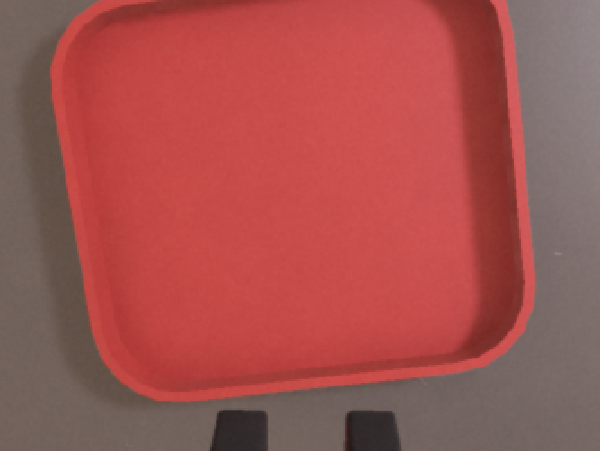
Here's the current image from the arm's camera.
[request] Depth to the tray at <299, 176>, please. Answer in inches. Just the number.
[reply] 12.0
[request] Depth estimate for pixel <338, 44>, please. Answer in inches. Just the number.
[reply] 11.7
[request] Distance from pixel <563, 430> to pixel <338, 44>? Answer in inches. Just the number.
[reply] 7.6
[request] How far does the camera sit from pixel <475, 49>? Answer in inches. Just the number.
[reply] 11.6
